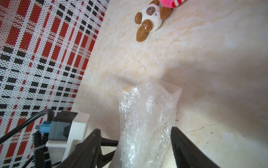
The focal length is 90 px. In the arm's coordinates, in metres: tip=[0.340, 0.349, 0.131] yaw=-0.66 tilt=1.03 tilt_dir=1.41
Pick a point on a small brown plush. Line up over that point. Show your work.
Small brown plush: at (149, 21)
Going straight down, the gripper lands at: (172, 130)
Offset right in the picture ≈ -0.009 m
Offset up in the picture ≈ 0.235 m
Picture right, in the arm's axes = (cos(yaw), sin(yaw)) = (cos(-0.66), sin(-0.66)) = (0.790, -0.613)
Picture up, in the arm's axes = (-sin(yaw), cos(yaw)) = (0.613, 0.790)
Move = offset right × picture right + offset up × picture up = -0.009 × (0.790, -0.613) + 0.235 × (0.613, 0.790) = (0.137, 0.191) m
New position = tip + move = (0.340, 0.349) + (0.137, 0.191) = (0.477, 0.540) m
Length of the move = √(0.137² + 0.191²) = 0.235 m
Lined up before moving (within 0.02 m)? 0.235 ≥ 0.02, so no
